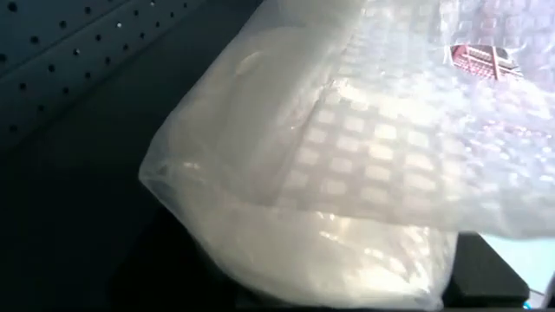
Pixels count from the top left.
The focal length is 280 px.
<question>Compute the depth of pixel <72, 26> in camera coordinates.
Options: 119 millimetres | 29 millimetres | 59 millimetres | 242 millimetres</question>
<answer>242 millimetres</answer>
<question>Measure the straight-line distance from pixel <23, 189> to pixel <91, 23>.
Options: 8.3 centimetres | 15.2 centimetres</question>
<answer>15.2 centimetres</answer>
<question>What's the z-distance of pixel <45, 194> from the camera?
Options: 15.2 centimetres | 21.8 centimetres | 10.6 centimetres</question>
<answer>21.8 centimetres</answer>
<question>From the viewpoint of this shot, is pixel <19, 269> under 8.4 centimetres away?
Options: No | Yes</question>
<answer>No</answer>
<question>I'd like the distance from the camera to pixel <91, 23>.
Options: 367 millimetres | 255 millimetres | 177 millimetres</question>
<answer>255 millimetres</answer>
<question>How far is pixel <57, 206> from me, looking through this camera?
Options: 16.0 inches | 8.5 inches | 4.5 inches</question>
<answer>8.5 inches</answer>
